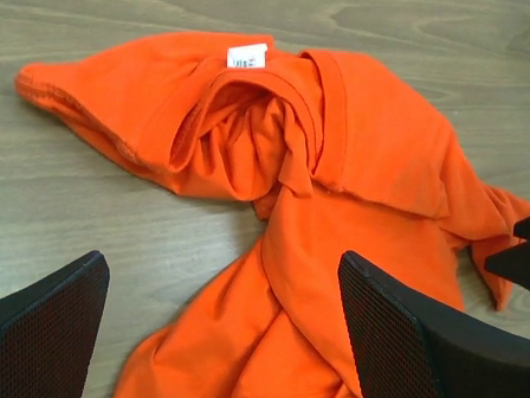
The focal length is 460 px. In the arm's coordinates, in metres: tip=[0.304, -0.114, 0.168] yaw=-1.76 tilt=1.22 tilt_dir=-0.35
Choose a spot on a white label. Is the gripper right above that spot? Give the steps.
White label: at (243, 56)
Where the gripper would land: (129, 304)
Gap right in the picture ≈ 0.056 m
Gap up in the picture ≈ 0.163 m
Picture right, in the arm's axes = (cos(yaw), sin(yaw)) = (cos(-1.76), sin(-1.76)) = (-0.188, -0.982)
Picture up, in the arm's axes = (-sin(yaw), cos(yaw)) = (0.982, -0.188)
Move = gap right · picture right + gap up · picture up = 0.056 · (-0.188, -0.982) + 0.163 · (0.982, -0.188) = (0.150, -0.086) m
Target = tip + move = (0.304, -0.114) + (0.150, -0.086) = (0.454, -0.200) m
Distance to move = √(0.150² + (-0.086)²) = 0.173 m
Lined up (within 0.02 m)? 0.173 ≥ 0.02, so no
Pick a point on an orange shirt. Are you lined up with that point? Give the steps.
Orange shirt: at (340, 155)
Where the gripper would land: (129, 304)
Gap right in the picture ≈ 0.130 m
Gap up in the picture ≈ 0.102 m
Picture right, in the arm's axes = (cos(yaw), sin(yaw)) = (cos(-1.76), sin(-1.76)) = (-0.188, -0.982)
Picture up, in the arm's axes = (-sin(yaw), cos(yaw)) = (0.982, -0.188)
Move = gap right · picture right + gap up · picture up = 0.130 · (-0.188, -0.982) + 0.102 · (0.982, -0.188) = (0.076, -0.147) m
Target = tip + move = (0.304, -0.114) + (0.076, -0.147) = (0.380, -0.261) m
Distance to move = √(0.076² + (-0.147)²) = 0.165 m
Lined up (within 0.02 m)? 0.165 ≥ 0.02, so no
